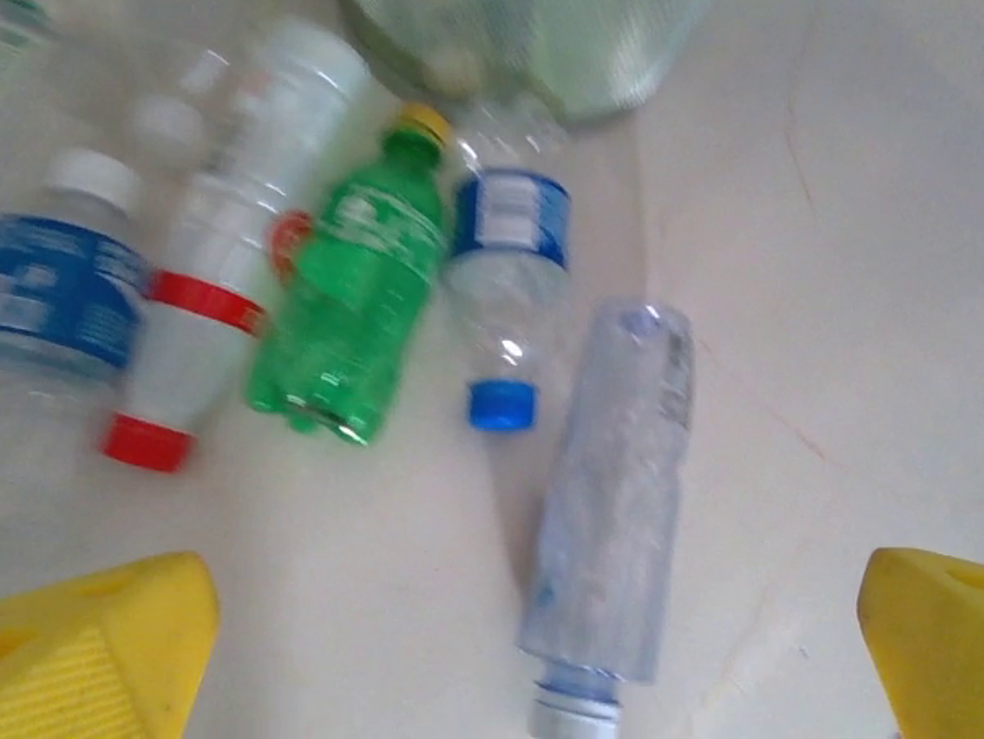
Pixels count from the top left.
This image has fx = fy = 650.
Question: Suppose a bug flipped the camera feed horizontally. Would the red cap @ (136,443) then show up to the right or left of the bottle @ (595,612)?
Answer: right

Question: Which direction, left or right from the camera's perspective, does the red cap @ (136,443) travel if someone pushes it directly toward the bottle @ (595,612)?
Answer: right

